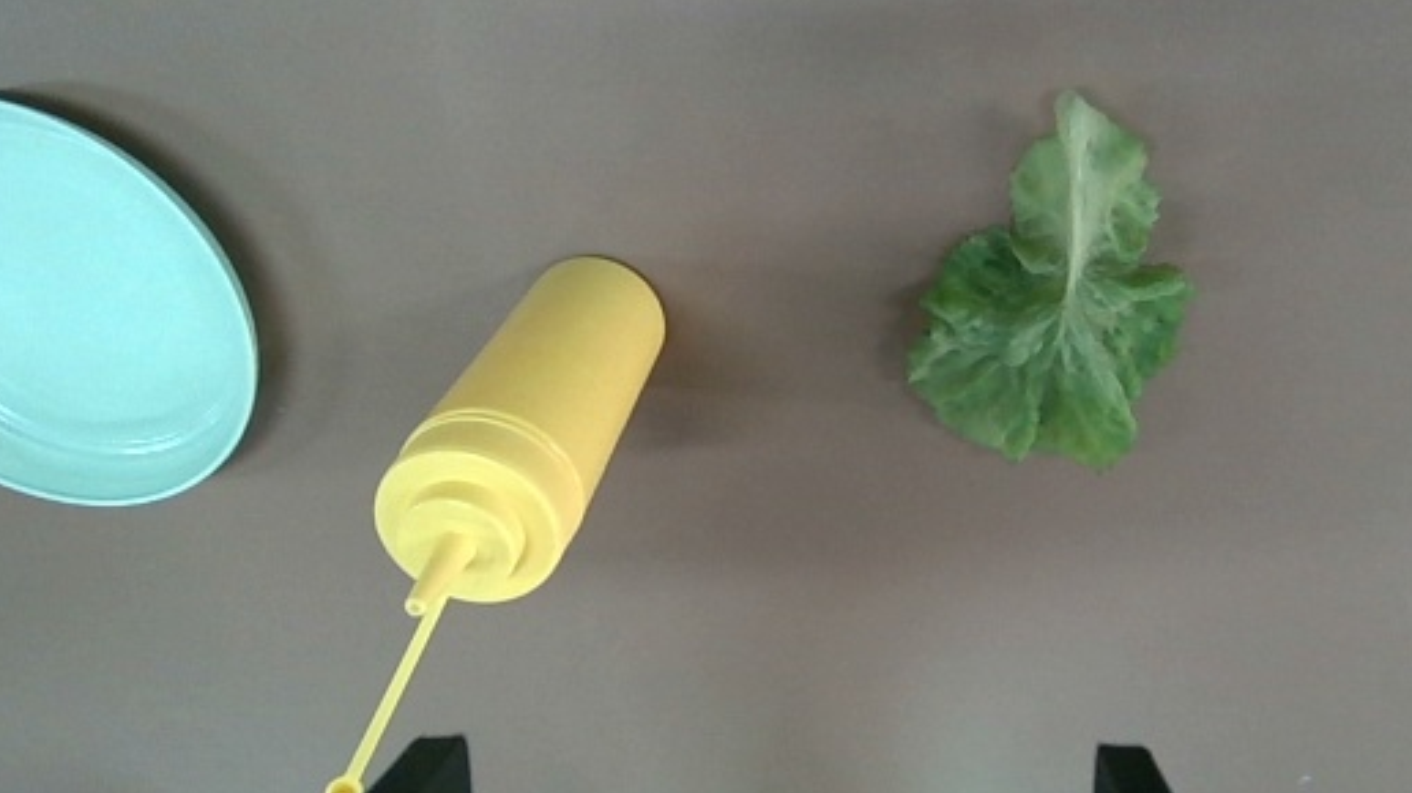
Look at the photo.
<question>Before I do anything, I need to know how wide the leaf at (1054, 321) is.
a) 10.7cm
b) 6.8cm
c) 16.7cm
d) 4.3cm</question>
<answer>a</answer>
<question>Say which is nearer to the lens: the leaf at (1054, 321) or the yellow squeeze bottle at (482, 499).
a) the leaf
b) the yellow squeeze bottle</question>
<answer>b</answer>
